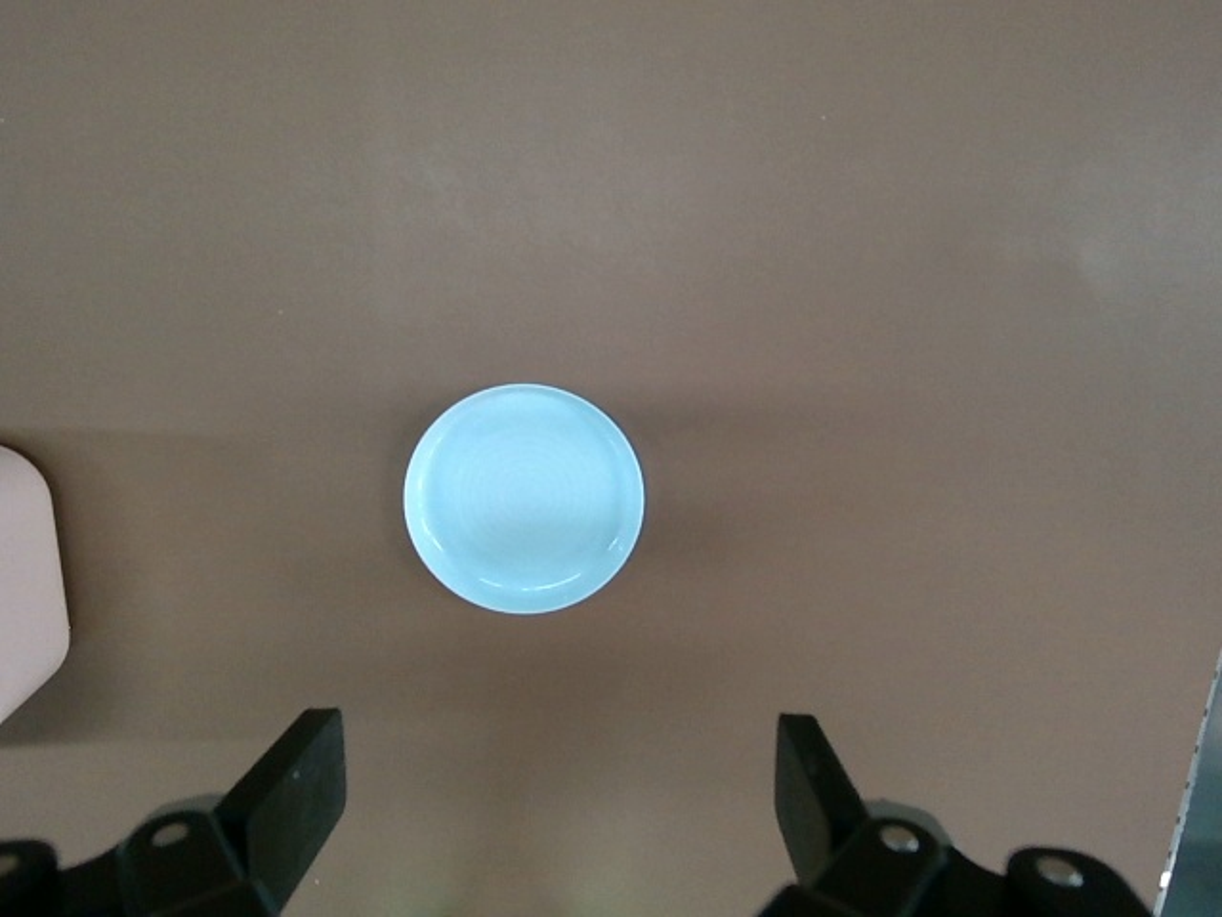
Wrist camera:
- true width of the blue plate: 18.3 cm.
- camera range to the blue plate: 58.4 cm.
